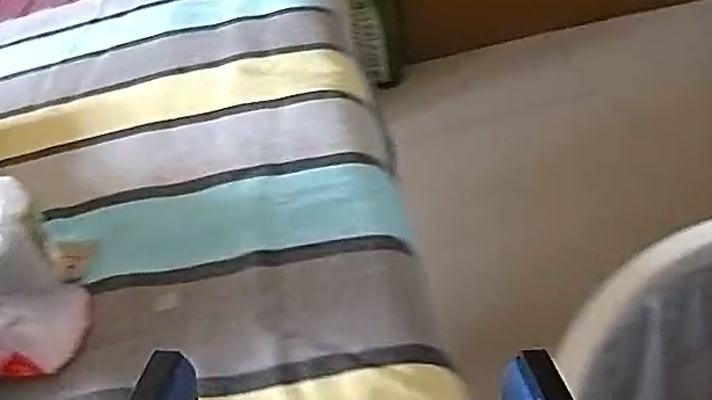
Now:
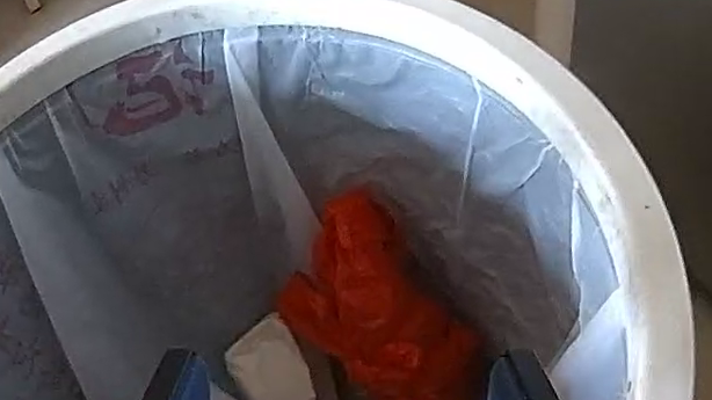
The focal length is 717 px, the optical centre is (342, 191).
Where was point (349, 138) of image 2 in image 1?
out of view
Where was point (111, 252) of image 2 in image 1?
[672, 395]
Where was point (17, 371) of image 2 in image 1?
out of view
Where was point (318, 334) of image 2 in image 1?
out of view
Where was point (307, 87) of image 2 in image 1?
out of view
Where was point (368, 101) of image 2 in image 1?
out of view
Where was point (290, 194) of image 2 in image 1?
out of view
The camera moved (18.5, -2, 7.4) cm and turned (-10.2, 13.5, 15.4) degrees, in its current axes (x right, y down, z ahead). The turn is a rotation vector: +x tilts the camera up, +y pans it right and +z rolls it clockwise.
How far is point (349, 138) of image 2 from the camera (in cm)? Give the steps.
Same point in image 1: out of view, so can't triangulate
Depth ≈ 26.0 cm
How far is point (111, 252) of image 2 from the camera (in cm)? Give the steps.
Same point in image 1: (672, 395)
Lens distortion: too large to triangulate
Depth ≈ 27.3 cm
